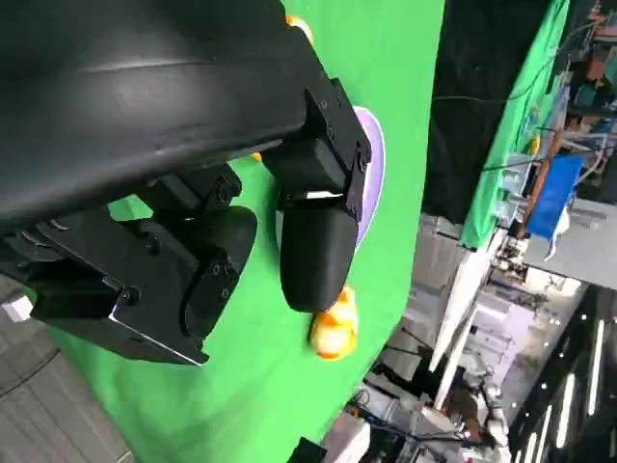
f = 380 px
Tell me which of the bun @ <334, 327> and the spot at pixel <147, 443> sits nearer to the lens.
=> the spot at pixel <147, 443>
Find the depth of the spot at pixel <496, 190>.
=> 1.006 m
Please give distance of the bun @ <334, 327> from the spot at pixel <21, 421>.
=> 0.909 m
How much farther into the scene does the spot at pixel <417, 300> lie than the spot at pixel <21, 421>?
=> 0.643 m
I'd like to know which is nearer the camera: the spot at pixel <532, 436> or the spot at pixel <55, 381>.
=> the spot at pixel <55, 381>
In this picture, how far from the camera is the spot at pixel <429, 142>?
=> 1.032 m
